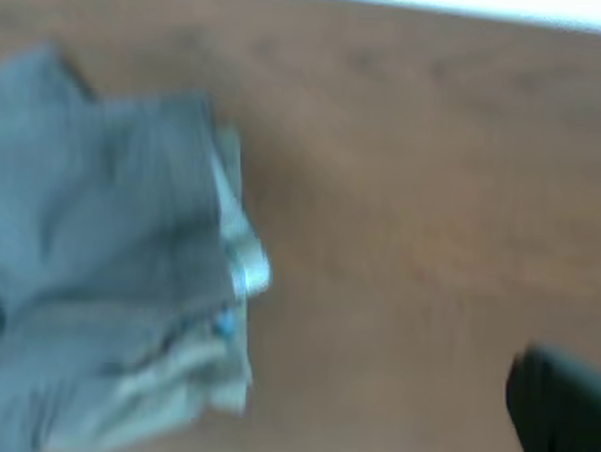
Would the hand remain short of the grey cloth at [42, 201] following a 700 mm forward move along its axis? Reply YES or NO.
NO

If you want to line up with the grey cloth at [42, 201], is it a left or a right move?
Left

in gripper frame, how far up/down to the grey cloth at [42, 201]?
136 mm down

